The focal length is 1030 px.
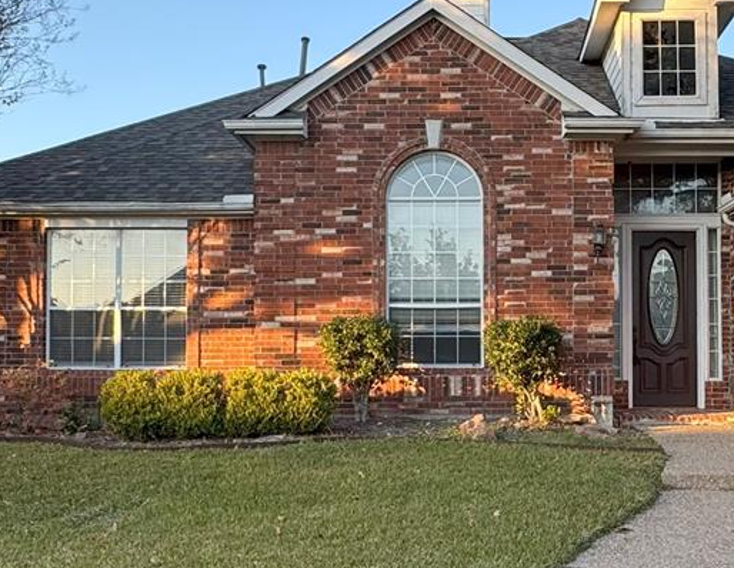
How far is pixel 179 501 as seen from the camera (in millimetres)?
8276

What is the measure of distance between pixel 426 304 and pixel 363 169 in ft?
5.86

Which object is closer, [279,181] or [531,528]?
[531,528]

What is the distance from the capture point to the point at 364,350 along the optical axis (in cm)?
1175

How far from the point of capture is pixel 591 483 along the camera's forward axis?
8409 millimetres

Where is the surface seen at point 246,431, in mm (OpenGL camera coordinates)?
(-1251, -1555, -11209)

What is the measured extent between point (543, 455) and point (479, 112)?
448cm

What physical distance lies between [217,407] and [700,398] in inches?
236

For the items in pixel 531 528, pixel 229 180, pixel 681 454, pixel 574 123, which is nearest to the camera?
pixel 531 528

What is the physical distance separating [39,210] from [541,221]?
247 inches

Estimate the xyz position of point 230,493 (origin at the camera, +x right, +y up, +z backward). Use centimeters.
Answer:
(-107, -166, -850)

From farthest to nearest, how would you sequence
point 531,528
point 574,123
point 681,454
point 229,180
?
1. point 229,180
2. point 574,123
3. point 681,454
4. point 531,528

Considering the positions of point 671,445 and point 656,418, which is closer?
point 671,445

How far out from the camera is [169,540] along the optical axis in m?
7.06

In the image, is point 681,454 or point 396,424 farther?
point 396,424

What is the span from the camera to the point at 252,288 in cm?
1319

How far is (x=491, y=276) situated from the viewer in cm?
1203

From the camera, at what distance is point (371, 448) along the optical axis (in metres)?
10.2

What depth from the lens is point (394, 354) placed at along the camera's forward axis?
11837 millimetres

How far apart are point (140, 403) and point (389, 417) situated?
277 centimetres

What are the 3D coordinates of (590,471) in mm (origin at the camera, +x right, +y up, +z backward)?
(1949, -1637, -8863)

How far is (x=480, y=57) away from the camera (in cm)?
1213

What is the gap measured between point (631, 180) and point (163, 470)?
6899 mm
